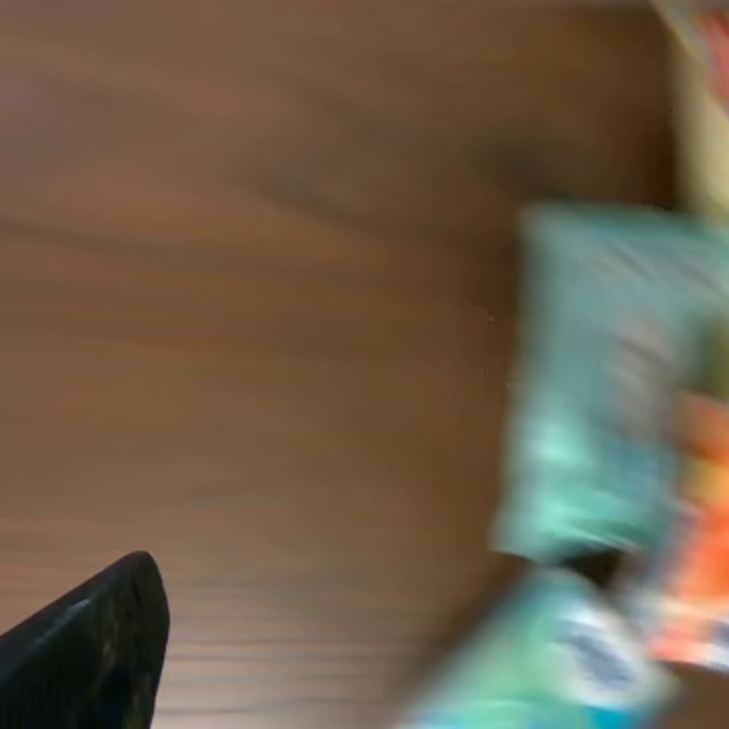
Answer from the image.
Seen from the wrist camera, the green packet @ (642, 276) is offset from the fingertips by 7 cm to the right.
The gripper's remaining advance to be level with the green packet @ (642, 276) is 14 cm.
